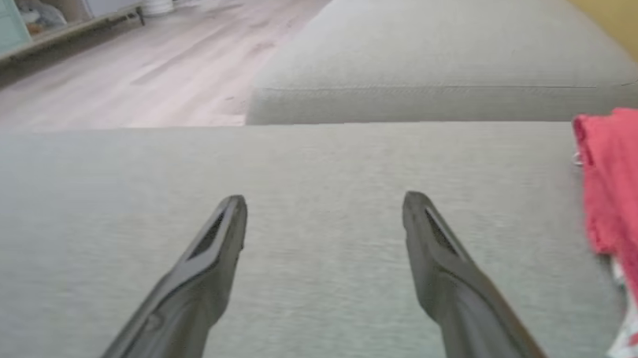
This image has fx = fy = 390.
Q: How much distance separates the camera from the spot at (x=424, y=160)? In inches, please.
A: 10.7 inches
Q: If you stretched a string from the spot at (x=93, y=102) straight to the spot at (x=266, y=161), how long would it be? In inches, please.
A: 62.4 inches
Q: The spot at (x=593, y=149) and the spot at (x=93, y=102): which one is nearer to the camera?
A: the spot at (x=593, y=149)
